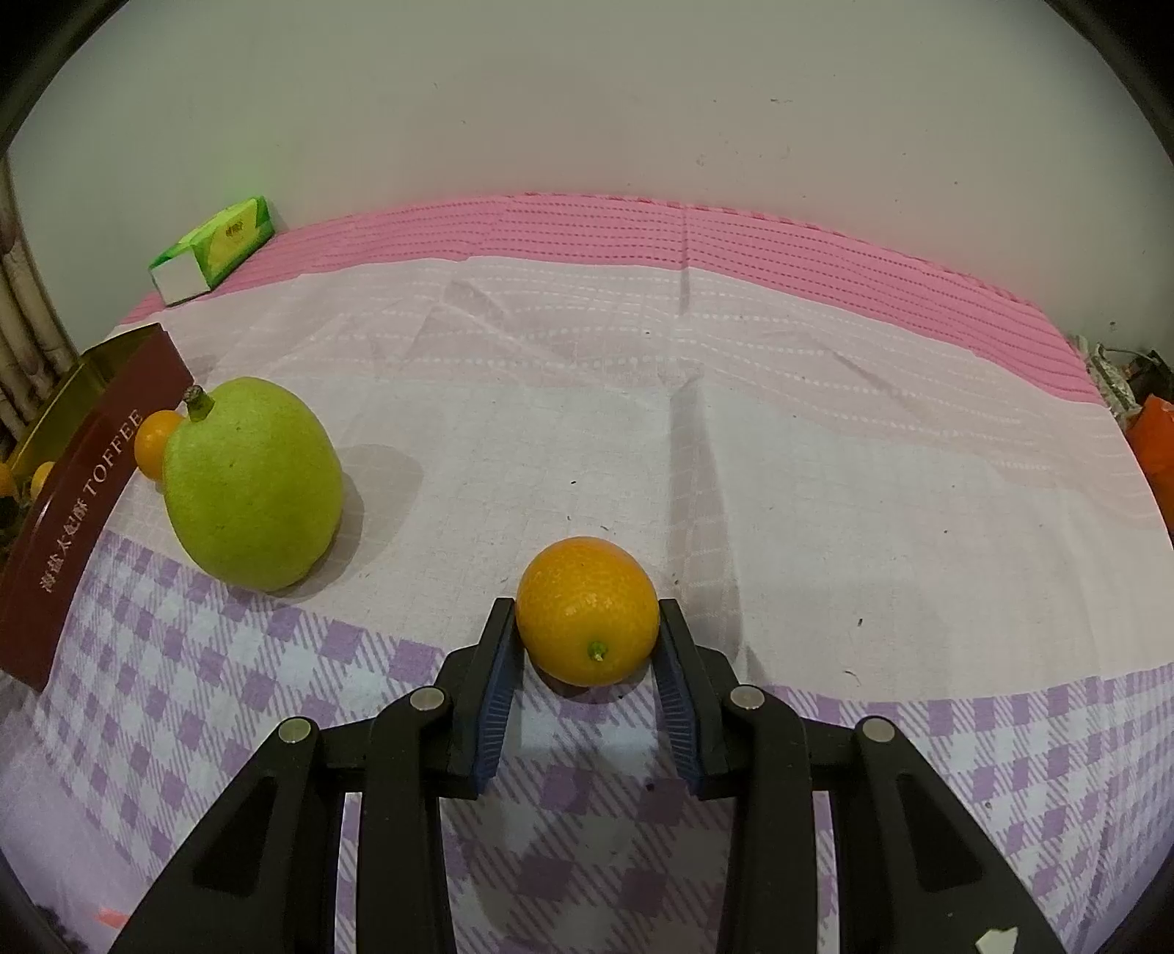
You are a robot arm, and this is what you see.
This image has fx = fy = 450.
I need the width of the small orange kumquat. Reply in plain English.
Best guess: 1.3 inches.
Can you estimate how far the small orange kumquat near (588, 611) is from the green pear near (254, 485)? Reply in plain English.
Roughly 3.7 inches in a straight line.
